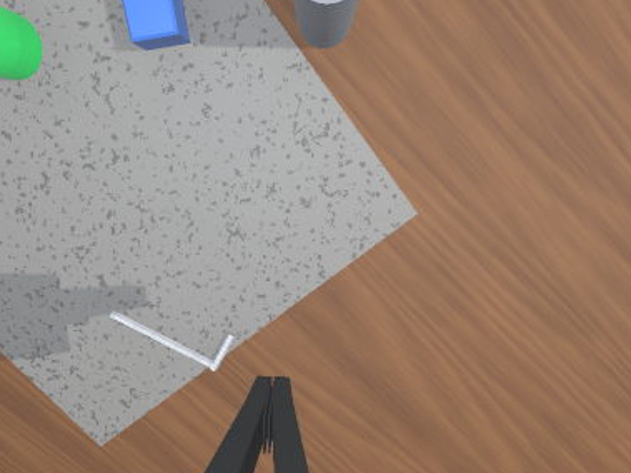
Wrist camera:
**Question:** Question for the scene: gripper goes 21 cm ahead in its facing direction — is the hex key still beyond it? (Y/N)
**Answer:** N

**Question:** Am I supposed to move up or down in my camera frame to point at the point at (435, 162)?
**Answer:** Looks like up.

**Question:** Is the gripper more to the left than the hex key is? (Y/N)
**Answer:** N

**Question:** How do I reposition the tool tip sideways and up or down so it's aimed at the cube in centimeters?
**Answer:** Just 6.6 cm left and 14.5 cm up.

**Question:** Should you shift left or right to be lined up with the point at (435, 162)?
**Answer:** Right.

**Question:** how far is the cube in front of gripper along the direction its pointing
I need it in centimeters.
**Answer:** Roughly 11.0 cm ahead of the tips.

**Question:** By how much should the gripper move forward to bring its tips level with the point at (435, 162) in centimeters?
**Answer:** 13.4 cm.

